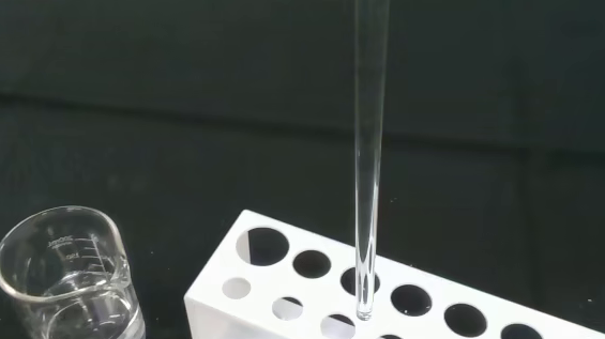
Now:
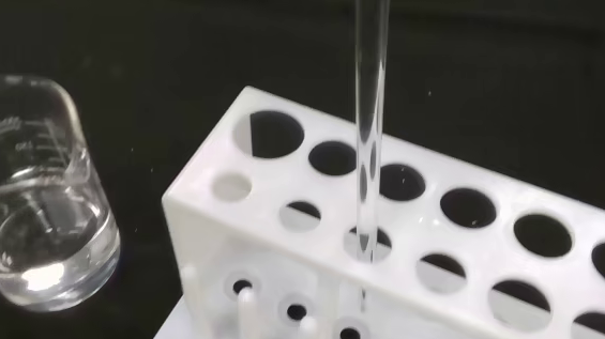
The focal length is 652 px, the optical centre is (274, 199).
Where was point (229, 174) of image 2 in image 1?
[234, 278]
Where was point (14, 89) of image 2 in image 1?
[71, 215]
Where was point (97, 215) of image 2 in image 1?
[129, 309]
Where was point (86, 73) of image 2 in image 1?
[113, 187]
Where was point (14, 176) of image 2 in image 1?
[65, 278]
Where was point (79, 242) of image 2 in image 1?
[117, 330]
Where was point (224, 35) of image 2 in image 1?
[224, 153]
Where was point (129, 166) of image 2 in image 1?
[150, 265]
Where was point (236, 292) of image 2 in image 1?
out of view
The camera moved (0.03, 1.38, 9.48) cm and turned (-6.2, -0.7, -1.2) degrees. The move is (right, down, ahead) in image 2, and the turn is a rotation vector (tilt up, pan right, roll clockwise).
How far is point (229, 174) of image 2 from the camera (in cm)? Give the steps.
Same point in image 1: (234, 278)
Lens distortion: small
With the camera's turn undone = (234, 278) rotated by (6.2, 0.7, 1.2) degrees = (241, 206)
Disparity in y = 206 - 174 = 32 px
Pixels from centre = 206 - 199 = 7 px
Depth = (focal length * move down - pixels from centre * move ahead) / disparity = (652 * 1.38 - 7 * 9.48) / 32 = (899.76 - 66.36) / 32 = 833.4 / 32 = 26.0 cm
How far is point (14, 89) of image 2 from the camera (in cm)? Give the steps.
Same point in image 1: (71, 215)
Lens distortion: small
With the camera's turn undone = (71, 215) rotated by (6.2, 0.7, 1.2) degrees = (79, 140)
Disparity in x = 79 - 14 = 65 px
Pixels from centre = 79 - 274 = -195 px
Depth = (focal length * move right - pixels from centre * move ahead) / disparity = (652 * 0.03 - (-195) * 9.48) / 65 = (19.56 - (-1848.6)) / 65 = 1868.16 / 65 = 28.7 cm
